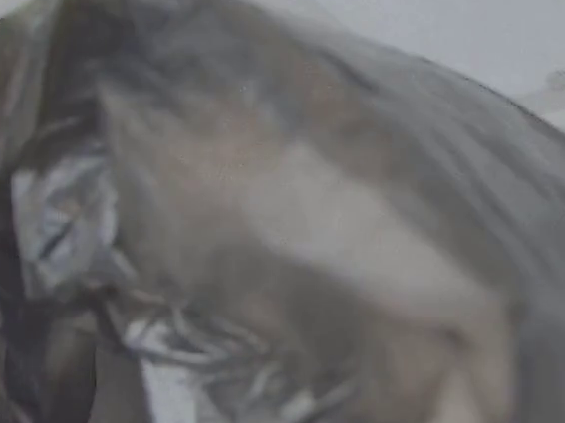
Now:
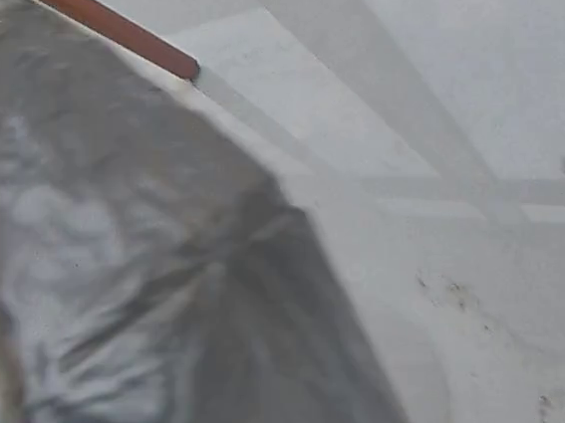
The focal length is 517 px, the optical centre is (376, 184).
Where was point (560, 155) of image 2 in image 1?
[543, 74]
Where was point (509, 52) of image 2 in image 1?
out of view
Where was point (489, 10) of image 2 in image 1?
out of view
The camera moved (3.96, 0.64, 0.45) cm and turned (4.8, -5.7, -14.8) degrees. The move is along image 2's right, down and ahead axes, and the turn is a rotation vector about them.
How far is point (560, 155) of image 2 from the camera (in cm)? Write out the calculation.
Match in image 1: (543, 74)
Lens distortion: too large to triangulate
Depth ≈ 35.2 cm
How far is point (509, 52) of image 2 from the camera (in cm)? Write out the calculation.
Match in image 1: out of view, so can't triangulate
Depth ≈ 39.4 cm
